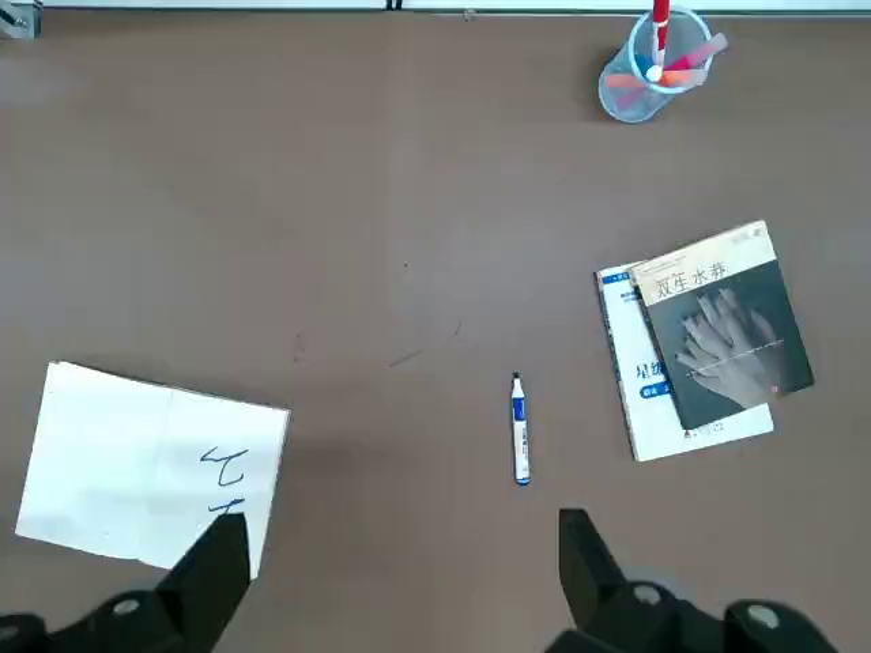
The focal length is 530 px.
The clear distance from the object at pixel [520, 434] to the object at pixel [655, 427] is 113 millimeters.
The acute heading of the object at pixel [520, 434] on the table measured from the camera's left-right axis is 88 degrees.
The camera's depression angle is 88 degrees.
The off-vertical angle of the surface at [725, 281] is 87 degrees.
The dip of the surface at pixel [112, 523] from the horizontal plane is 1 degree.
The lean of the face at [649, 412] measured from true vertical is 88 degrees.
